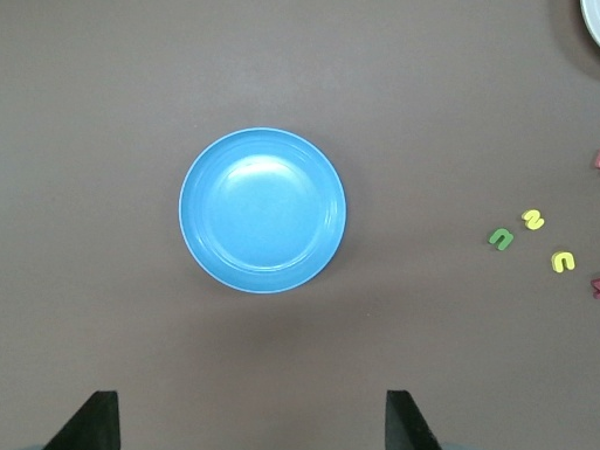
**how far do I still have to push forward to be even with the blue plate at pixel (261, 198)
No need to be exact.**
15 inches.

**Am I supposed to move up or down in my camera frame to point at the blue plate?**
Up.

